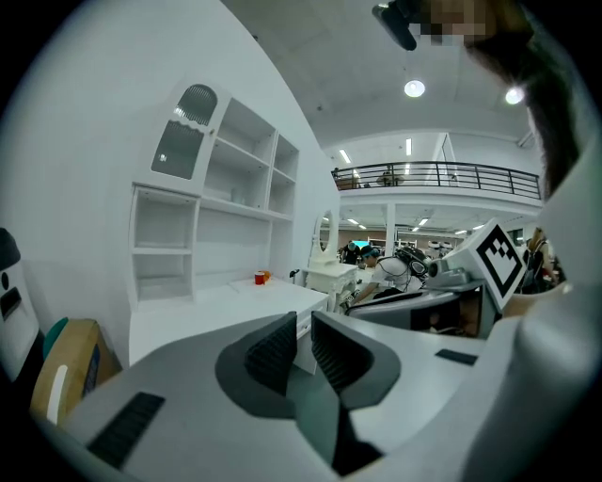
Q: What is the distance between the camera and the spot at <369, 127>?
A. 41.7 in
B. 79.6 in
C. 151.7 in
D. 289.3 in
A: C. 151.7 in
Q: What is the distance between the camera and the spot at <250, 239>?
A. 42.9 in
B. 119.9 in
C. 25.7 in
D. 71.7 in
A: A. 42.9 in
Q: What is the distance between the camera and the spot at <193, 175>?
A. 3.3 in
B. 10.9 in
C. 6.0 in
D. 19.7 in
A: D. 19.7 in
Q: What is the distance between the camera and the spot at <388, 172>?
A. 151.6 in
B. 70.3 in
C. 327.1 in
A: A. 151.6 in
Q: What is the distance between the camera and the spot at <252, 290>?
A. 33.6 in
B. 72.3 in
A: A. 33.6 in
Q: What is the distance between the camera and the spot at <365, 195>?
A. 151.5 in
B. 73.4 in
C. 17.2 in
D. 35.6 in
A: A. 151.5 in
